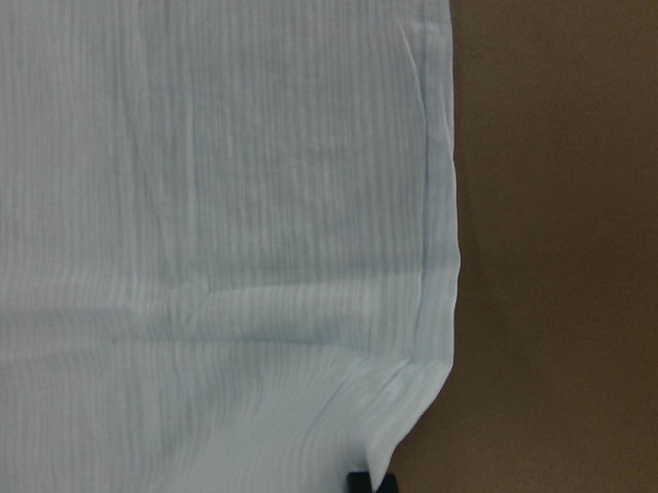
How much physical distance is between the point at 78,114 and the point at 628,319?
11.64 inches

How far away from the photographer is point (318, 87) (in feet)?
0.788

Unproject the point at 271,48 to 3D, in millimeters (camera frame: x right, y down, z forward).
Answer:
(-30, -101, 243)

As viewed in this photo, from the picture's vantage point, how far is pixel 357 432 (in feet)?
0.653

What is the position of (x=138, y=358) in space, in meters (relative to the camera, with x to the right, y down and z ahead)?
(-0.100, 0.059, 0.248)

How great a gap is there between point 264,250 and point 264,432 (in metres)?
0.089

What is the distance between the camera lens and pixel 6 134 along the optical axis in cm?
25.9

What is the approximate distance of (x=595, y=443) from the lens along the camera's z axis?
22.2 cm

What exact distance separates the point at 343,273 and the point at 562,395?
0.119 metres

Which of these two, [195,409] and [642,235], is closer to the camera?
[642,235]

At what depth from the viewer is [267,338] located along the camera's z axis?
24.0cm

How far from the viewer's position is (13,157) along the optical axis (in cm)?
25.8

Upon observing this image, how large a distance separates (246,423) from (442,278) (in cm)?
12.1

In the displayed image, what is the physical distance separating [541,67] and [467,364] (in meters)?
0.147

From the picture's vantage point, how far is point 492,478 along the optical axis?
0.747 feet

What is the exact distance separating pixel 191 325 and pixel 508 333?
0.157m

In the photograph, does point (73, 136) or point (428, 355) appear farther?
point (73, 136)

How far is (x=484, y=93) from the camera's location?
23.1 cm

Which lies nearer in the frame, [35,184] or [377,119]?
[377,119]

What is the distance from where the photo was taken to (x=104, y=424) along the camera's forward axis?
0.822 ft

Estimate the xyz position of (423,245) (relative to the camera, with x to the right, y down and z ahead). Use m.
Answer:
(0.045, 0.000, 0.232)
